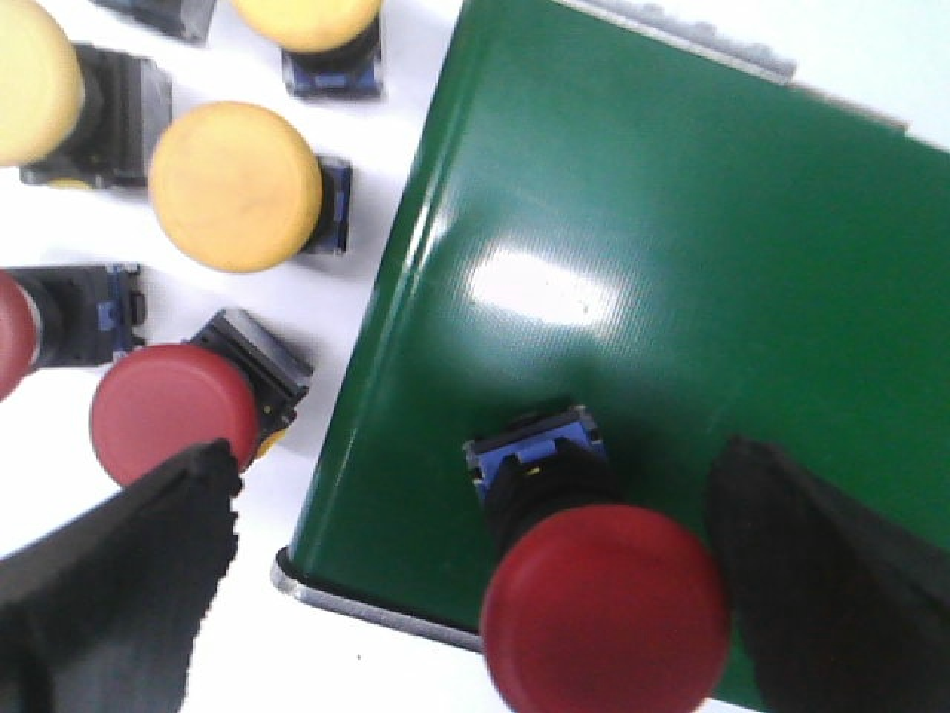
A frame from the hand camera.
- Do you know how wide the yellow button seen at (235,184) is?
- ~3.8 centimetres.
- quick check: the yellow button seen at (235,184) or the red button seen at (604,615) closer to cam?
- The red button.
